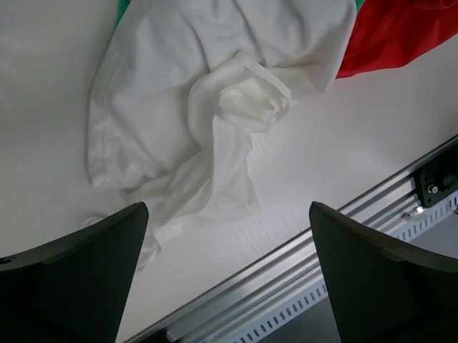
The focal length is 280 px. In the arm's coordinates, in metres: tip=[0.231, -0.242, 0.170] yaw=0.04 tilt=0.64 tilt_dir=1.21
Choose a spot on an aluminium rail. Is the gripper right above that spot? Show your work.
Aluminium rail: at (295, 255)
Going straight down, the gripper lands at: (186, 148)
Offset right in the image: about 0.143 m
Offset up in the image: about -0.162 m
Image right, in the arm's axes = (cos(yaw), sin(yaw)) = (cos(0.04), sin(0.04)) = (0.999, 0.040)
Image up, in the arm's axes = (-sin(yaw), cos(yaw)) = (-0.040, 0.999)
Move = offset right * image right + offset up * image up = 0.143 * (0.999, 0.040) + (-0.162) * (-0.040, 0.999) = (0.149, -0.156) m
Goal = tip + move = (0.231, -0.242) + (0.149, -0.156) = (0.380, -0.398) m
Length of the move = sqrt(0.149^2 + (-0.156)^2) = 0.216 m
Lined up (within 0.02 m)? 0.216 >= 0.02, so no
